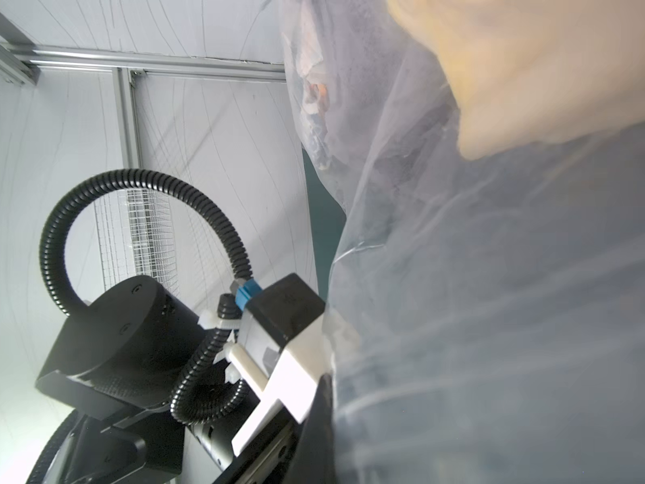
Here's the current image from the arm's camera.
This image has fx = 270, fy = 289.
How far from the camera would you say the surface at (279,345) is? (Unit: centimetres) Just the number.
10.9

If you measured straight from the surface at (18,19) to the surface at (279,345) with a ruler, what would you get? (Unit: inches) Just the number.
31.3

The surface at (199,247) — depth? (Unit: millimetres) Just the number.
639

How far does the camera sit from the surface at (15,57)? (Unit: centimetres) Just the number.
54.1

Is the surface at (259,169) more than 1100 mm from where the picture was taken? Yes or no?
no

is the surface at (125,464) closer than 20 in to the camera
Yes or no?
yes

